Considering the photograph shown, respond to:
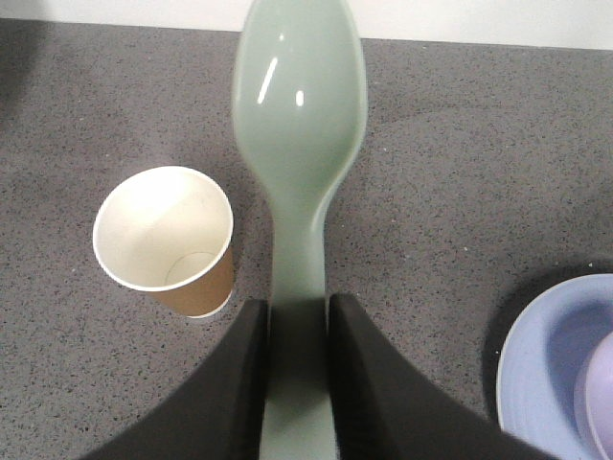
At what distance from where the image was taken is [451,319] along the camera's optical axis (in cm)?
40.2

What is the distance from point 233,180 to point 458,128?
241 millimetres

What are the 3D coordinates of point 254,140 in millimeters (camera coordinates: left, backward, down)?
(12, -132, -20)

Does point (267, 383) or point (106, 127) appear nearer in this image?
point (267, 383)

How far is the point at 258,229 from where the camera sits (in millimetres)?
443

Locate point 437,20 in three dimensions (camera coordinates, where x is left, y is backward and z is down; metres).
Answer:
(-0.157, -0.529, -0.212)

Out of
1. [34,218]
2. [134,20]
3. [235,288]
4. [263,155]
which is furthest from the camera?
[134,20]

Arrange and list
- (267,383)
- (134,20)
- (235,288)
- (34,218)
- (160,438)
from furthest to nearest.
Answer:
(134,20), (34,218), (235,288), (267,383), (160,438)

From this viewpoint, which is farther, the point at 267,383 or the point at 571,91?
the point at 571,91

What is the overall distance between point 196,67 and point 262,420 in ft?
1.624

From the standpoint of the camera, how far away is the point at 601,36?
1.752 ft

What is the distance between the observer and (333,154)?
0.129 m

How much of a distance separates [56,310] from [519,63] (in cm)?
54.1

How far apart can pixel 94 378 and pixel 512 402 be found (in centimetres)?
32.5

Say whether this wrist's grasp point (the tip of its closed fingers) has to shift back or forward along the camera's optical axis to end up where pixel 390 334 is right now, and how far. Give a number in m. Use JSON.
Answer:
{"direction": "forward", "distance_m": 0.275}

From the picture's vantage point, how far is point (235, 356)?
0.087 meters

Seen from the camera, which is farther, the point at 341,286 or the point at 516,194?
the point at 516,194

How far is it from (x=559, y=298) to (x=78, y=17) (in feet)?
1.914

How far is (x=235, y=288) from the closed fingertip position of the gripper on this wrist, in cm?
30.3

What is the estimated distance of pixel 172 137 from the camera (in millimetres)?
491

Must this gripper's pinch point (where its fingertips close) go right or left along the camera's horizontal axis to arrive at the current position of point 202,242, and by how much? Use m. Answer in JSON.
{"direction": "left", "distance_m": 0.081}

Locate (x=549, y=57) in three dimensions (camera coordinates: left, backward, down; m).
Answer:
(-0.290, -0.545, -0.176)

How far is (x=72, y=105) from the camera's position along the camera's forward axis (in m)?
0.508

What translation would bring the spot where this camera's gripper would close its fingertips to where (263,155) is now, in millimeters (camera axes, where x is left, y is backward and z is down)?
(9, -10, -45)

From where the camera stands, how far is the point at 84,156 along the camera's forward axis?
1.569 ft

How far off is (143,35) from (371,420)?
22.63 inches

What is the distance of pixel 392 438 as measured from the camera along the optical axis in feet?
0.203
